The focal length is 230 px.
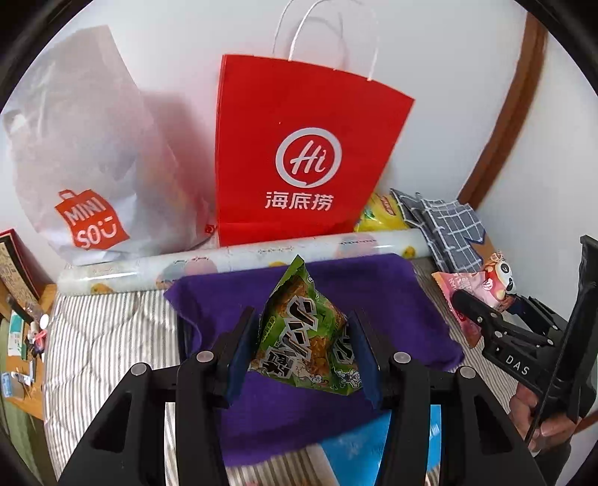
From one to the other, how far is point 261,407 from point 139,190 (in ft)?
0.841

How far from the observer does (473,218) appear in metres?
0.482

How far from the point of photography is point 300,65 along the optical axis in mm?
174

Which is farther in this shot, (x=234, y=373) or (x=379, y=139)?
(x=379, y=139)

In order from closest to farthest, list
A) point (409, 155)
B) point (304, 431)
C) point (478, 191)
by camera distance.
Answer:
point (304, 431) → point (409, 155) → point (478, 191)

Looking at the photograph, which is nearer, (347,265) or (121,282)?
(121,282)

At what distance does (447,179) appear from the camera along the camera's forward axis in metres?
0.526

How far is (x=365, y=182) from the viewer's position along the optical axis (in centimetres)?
31.3

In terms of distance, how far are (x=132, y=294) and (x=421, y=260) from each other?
0.511 m

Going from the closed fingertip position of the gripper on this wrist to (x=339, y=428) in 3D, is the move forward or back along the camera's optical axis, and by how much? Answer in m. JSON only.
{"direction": "forward", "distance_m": 0.041}

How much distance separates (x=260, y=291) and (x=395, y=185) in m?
0.400

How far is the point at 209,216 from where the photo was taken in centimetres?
35.8

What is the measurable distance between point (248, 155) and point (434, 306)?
0.325 m

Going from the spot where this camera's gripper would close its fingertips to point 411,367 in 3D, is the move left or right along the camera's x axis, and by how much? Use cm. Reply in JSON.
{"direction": "right", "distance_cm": 3.7}

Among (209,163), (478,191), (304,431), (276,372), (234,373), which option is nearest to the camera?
(234,373)

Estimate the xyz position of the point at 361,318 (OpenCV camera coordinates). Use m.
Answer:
(0.026, 0.029, 0.099)

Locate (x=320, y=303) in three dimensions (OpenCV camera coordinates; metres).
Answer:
(0.008, 0.022, 0.103)

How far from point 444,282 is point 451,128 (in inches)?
17.27

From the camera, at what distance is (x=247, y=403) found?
195 millimetres

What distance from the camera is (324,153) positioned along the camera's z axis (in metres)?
0.265

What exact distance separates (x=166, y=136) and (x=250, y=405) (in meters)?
0.371

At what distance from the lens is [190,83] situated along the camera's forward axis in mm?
225

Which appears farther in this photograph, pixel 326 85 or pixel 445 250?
pixel 445 250

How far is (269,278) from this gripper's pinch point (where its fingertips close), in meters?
0.166

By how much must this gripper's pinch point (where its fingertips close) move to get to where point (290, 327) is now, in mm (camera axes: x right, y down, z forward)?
(-5, -3, -33)

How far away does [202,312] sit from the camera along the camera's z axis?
25.3cm

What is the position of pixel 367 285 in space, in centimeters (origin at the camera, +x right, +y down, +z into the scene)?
(9.8, 4.7, 34.1)
